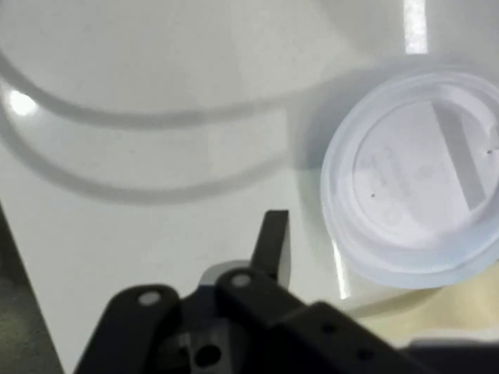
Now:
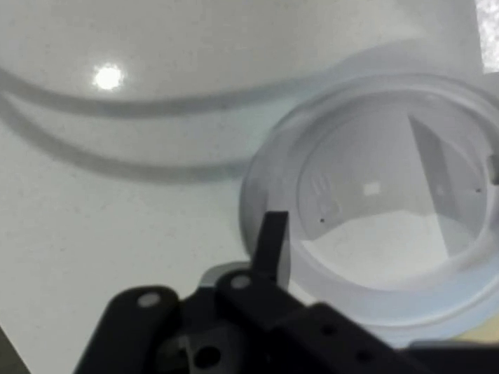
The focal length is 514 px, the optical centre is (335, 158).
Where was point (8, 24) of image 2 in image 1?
[105, 25]
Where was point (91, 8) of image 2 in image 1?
[175, 19]
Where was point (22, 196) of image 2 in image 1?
[83, 169]
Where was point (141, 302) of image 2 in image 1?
on the gripper
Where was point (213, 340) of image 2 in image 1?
on the gripper
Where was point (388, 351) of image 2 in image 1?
on the gripper
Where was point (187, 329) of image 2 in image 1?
on the gripper
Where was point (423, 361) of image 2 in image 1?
on the gripper
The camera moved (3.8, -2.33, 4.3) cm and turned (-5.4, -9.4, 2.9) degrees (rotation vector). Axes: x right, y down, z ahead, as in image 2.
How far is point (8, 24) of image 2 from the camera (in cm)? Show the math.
Same point in image 1: (105, 25)
Lens distortion: small
Corrected for the turn = (105, 25) rotated by (5.4, 9.4, -2.9) degrees = (188, -9)
Disparity in x = 188 − 8 = 180 px
Pixels from centre = 188 − 335 = -147 px
Depth = (focal length × move right − pixels from centre × move ahead) ÷ disparity = (514 × 3.8 − (-147) × 4.3) ÷ 180 = (1953.2 − (-632.1)) ÷ 180 = 2585.3 ÷ 180 = 14.4 cm
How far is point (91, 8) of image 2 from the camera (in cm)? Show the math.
Same point in image 1: (175, 19)
Lens distortion: small
Corrected for the turn = (175, 19) rotated by (5.4, 9.4, -2.9) degrees = (253, -22)
Disparity in x = 253 − 91 = 162 px
Pixels from centre = 253 − 335 = -82 px
Depth = (focal length × move right − pixels from centre × move ahead) ÷ disparity = (514 × 3.8 − (-82) × 4.3) ÷ 162 = (1953.2 − (-352.6)) ÷ 162 = 2305.8 ÷ 162 = 14.2 cm
